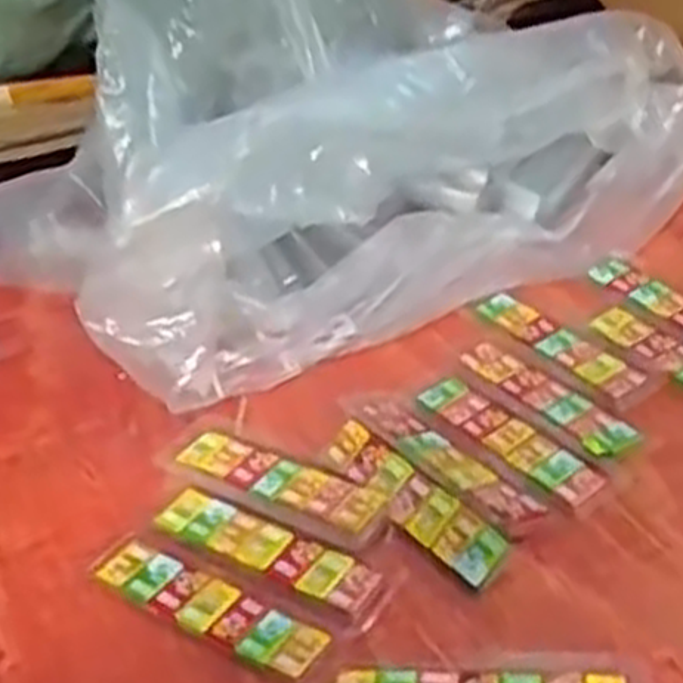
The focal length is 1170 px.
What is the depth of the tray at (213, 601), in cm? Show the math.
Endpoints: (105, 555), (315, 662)
Real size ≈ 10.4 cm
Size in the image = √((315 − 105)² + (662 − 555)²) = 236 px
Depth = focal length × real size / size in the image = 1170 × 10.4 / 236 = 51.6 cm
